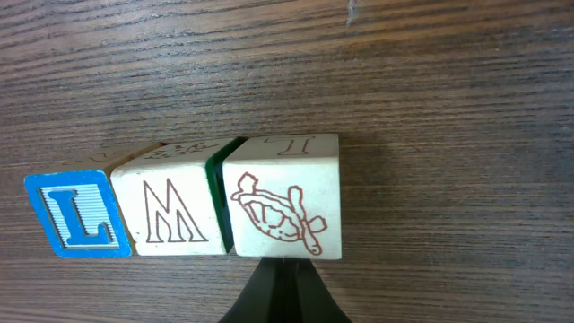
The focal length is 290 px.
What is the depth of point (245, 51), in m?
0.093
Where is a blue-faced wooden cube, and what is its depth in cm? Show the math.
Location: (70, 192)
Opposite edges: (91, 155), (103, 257)
Size in pixels = √((103 − 91)² + (257 − 155)²) = 103 px
True size ≈ 3.3 cm
Distance from the camera = focal length × true size ÷ size in pixels = 290 × 3.3 ÷ 103 = 9.3 cm
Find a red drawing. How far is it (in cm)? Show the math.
Location: (275, 212)
Opposite edges: (236, 191), (326, 228)
Size in pixels = √((326 − 236)² + (228 − 191)²) = 97 px
True size ≈ 2.5 cm
Distance from the camera = focal length × true size ÷ size in pixels = 290 × 2.5 ÷ 97 = 7.5 cm
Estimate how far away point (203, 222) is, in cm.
8.1
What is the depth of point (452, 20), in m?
0.080
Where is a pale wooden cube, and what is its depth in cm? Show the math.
Location: (282, 167)
Opposite edges: (228, 200), (339, 196)
Size in pixels = √((339 − 228)² + (200 − 196)²) = 111 px
True size ≈ 2.9 cm
Distance from the camera = focal length × true size ÷ size in pixels = 290 × 2.9 ÷ 111 = 7.6 cm
